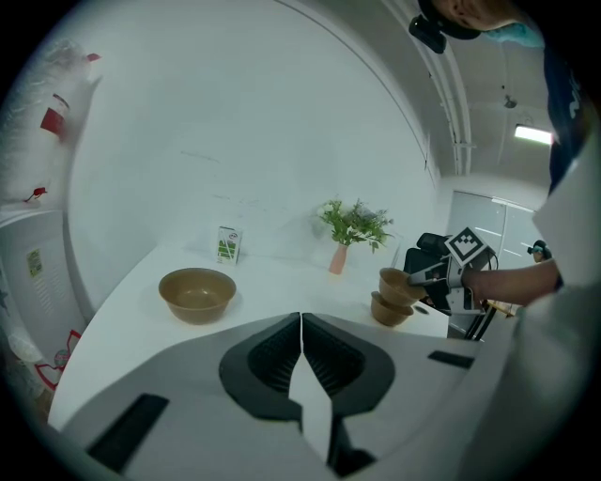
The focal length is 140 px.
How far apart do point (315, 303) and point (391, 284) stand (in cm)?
19.5

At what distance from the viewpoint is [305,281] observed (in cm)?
43.9

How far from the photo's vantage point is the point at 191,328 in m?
0.155

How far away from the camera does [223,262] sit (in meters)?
0.384

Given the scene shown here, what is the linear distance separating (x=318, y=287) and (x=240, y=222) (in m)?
0.345

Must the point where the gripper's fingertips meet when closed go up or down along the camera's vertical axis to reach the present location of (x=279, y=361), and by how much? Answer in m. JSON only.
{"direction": "down", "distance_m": 0.022}

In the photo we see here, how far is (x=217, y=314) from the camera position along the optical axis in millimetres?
176

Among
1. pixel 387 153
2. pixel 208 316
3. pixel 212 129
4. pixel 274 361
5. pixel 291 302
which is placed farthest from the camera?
pixel 387 153

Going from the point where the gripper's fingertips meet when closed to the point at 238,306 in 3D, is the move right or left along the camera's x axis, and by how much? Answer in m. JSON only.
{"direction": "left", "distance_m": 0.123}

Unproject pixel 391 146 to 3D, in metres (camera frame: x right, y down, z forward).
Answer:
(0.691, -0.724, 0.840)

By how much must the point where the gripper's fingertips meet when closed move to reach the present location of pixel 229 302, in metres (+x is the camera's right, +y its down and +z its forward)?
(-0.141, 0.063, 0.131)

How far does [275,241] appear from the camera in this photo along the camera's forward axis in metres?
0.573

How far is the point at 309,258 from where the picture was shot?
0.691 meters

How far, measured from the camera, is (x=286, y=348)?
82mm

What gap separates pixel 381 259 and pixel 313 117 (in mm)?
1161

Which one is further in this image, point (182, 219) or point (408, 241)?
point (408, 241)

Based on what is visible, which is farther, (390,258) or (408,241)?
(408,241)

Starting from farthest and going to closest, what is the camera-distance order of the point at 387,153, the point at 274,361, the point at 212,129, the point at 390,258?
the point at 390,258, the point at 387,153, the point at 212,129, the point at 274,361

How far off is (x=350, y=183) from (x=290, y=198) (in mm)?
372

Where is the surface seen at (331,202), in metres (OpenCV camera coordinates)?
(0.141, -0.171, 0.595)

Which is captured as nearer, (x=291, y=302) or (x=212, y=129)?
(x=291, y=302)

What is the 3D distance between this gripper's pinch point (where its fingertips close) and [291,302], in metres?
0.213

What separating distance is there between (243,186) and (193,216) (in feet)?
0.635

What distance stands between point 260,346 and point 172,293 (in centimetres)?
21.4

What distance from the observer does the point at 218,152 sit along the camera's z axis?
376 mm

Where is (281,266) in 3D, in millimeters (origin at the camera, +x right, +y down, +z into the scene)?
(-67, 90, 510)

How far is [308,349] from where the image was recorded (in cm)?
9.3
